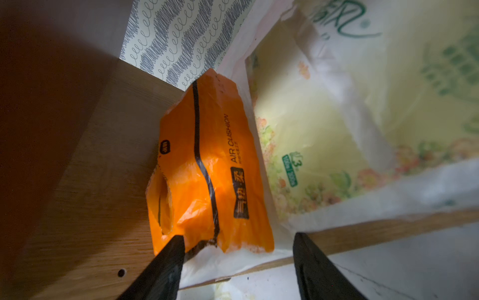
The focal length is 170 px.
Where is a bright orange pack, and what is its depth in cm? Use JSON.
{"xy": [205, 200], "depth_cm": 9.9}
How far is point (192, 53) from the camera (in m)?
0.379
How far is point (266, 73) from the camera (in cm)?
10.5
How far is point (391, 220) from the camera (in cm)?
8.2
